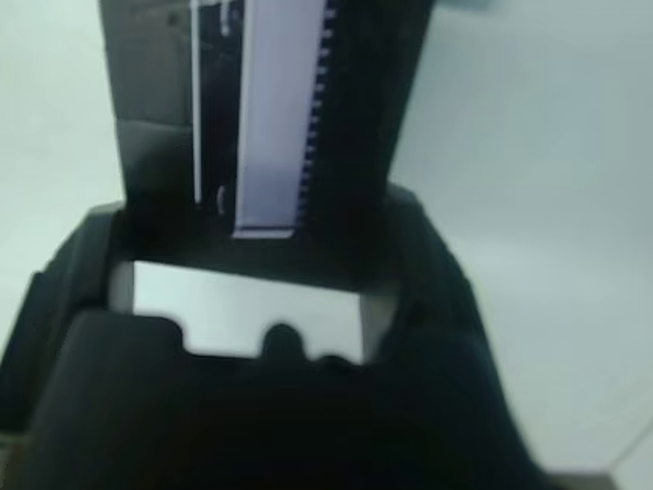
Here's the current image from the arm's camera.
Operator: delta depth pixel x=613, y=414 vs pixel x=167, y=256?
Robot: 12.5 cm
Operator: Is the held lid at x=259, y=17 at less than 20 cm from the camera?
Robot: yep
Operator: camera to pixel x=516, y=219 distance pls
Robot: 20.1 cm
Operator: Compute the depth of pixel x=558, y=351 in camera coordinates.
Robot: 21.5 cm
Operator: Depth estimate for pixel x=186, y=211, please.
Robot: 9.5 cm
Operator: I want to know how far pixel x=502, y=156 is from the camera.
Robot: 19.6 cm
